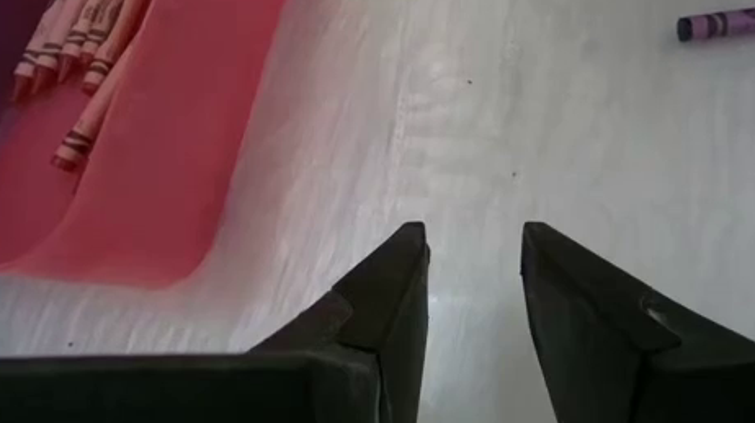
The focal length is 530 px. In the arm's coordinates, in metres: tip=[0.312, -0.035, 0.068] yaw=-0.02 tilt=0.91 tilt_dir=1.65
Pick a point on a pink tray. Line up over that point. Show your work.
Pink tray: at (113, 224)
Spot straight below the gripper: (484, 325)
Offset right in the image ≈ -0.091 m
Offset up in the image ≈ 0.016 m
Image right, in the arm's axes = (cos(yaw), sin(yaw)) = (cos(-0.02), sin(-0.02)) = (1.000, -0.020)
Image up, in the arm's axes = (-sin(yaw), cos(yaw)) = (0.020, 1.000)
Move = offset right × image right + offset up × image up = -0.091 × (1.000, -0.020) + 0.016 × (0.020, 1.000) = (-0.091, 0.018) m
Target = tip + move = (0.312, -0.035) + (-0.091, 0.018) = (0.221, -0.017) m
Distance to move = √((-0.091)² + 0.018²) = 0.093 m
Lined up before the move (within 0.02 m)? 0.093 ≥ 0.02, so no
